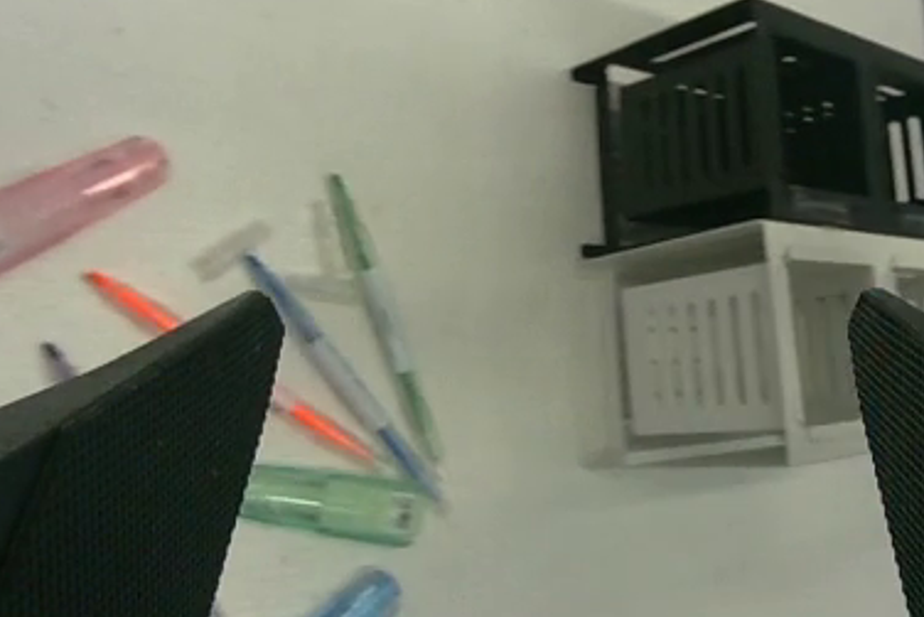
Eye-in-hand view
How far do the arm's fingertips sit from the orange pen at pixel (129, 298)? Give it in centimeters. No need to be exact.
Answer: ~27cm
